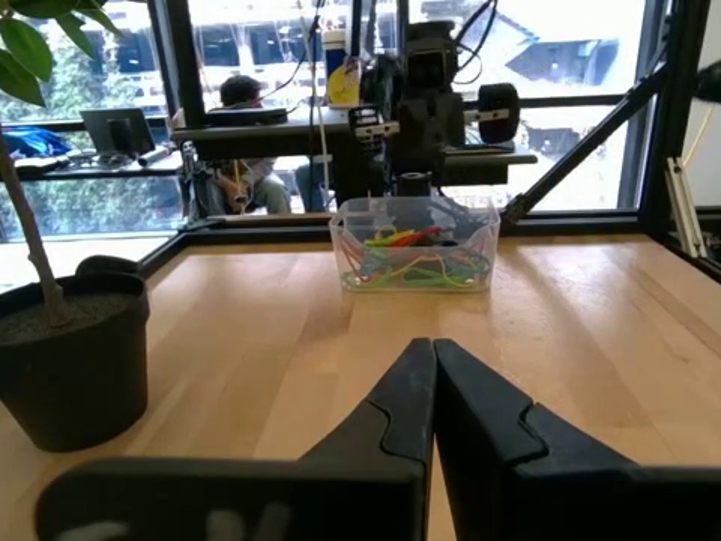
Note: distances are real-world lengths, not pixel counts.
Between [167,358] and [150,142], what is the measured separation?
207.9 centimetres

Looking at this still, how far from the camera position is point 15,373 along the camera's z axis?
30.9 cm

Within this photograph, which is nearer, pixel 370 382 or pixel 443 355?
pixel 443 355

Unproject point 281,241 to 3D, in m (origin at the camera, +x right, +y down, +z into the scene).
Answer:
(-0.125, -0.046, 0.781)

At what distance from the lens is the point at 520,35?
102.85 inches

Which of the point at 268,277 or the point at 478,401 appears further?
the point at 268,277

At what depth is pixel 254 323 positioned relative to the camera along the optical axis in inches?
20.56

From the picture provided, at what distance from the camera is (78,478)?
36 mm

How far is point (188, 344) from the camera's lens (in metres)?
0.488

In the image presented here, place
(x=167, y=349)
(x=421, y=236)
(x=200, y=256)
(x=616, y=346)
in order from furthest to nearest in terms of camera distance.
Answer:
(x=200, y=256) > (x=421, y=236) > (x=167, y=349) > (x=616, y=346)

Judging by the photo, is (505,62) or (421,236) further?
(505,62)

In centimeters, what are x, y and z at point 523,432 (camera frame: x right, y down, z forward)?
(2.2, 2.1, 6.4)

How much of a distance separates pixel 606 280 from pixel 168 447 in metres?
0.499

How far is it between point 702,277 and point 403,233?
364 millimetres

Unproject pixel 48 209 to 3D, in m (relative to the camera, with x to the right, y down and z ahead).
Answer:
(-2.320, -0.453, 3.679)

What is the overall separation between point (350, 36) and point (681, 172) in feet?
3.269

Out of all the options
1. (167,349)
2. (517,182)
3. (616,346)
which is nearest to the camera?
(616,346)

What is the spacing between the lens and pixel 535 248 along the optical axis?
27.01 inches

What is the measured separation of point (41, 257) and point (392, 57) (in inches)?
16.32

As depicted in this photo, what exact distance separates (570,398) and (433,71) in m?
0.368

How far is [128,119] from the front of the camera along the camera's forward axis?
2223 mm

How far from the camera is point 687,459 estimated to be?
304 mm

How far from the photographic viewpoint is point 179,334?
51.0cm
